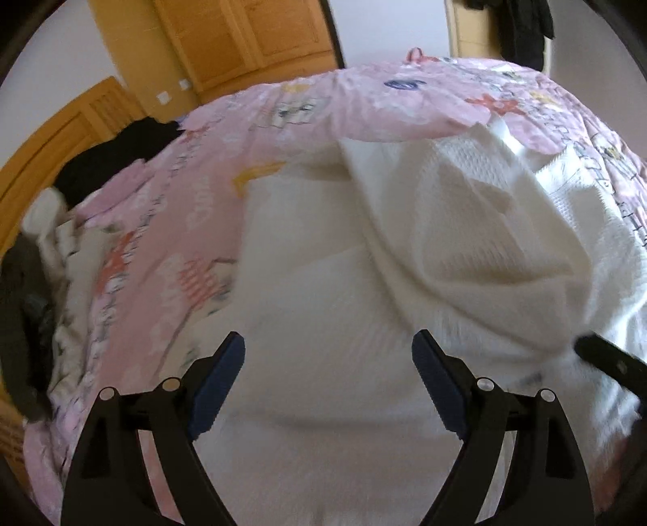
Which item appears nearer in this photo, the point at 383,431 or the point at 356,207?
the point at 383,431

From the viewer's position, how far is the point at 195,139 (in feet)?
2.156

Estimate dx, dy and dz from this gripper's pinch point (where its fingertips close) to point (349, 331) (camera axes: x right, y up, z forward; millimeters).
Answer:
(20, -17, 72)

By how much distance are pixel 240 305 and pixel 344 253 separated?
0.118 metres

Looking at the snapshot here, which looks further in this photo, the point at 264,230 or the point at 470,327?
the point at 264,230

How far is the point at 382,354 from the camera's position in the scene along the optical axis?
184mm

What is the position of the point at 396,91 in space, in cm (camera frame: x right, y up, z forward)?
(19.1, 47.3, 52.3)

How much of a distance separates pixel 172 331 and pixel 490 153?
0.447 metres

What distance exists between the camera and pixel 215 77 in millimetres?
1221

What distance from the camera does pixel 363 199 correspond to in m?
0.254

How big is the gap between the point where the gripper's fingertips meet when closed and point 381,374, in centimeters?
7.8

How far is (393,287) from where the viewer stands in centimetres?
20.8

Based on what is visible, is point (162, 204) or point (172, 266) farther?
point (162, 204)

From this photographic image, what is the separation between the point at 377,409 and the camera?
163 millimetres

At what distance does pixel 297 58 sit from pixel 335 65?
24.2 cm

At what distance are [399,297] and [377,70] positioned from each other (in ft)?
3.012

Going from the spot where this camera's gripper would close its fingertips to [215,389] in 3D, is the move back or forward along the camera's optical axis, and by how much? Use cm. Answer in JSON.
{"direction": "back", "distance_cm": 5.3}

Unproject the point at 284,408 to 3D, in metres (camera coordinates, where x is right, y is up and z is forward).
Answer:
(-0.034, -0.115, 0.180)

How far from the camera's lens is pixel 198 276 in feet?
1.006

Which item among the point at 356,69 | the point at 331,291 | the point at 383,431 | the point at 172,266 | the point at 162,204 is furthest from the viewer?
the point at 356,69

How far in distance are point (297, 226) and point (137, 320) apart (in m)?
0.279

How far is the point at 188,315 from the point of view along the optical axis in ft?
0.903

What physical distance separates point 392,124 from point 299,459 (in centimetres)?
51.9

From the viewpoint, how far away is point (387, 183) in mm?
255

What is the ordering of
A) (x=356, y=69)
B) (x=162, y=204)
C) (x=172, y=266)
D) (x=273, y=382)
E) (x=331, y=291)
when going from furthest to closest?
(x=356, y=69)
(x=162, y=204)
(x=172, y=266)
(x=331, y=291)
(x=273, y=382)

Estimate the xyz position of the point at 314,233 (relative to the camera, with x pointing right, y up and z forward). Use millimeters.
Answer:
(-12, 38, 272)

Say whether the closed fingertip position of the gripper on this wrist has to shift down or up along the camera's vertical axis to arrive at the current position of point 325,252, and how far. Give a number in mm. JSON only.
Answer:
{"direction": "up", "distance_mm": 51}
